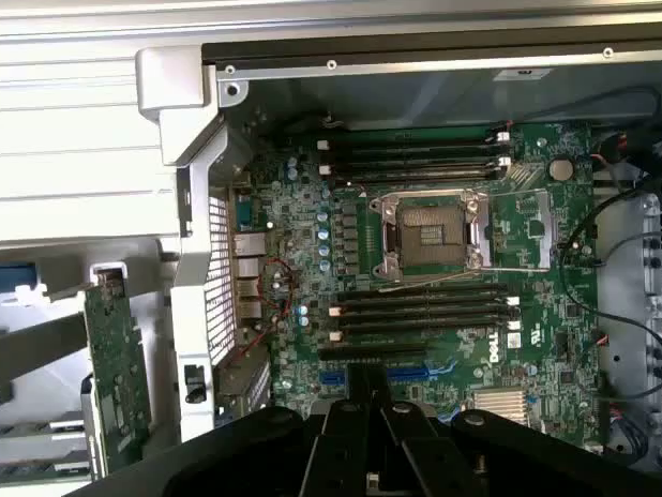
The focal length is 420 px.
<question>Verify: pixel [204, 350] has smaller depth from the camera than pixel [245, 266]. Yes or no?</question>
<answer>Yes</answer>
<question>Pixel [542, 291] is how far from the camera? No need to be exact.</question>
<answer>14 inches</answer>
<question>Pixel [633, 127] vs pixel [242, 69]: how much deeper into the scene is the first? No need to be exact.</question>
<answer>5 inches</answer>
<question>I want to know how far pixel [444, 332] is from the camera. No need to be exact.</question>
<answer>14 inches</answer>
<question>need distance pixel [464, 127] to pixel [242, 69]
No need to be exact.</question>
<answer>8 inches</answer>
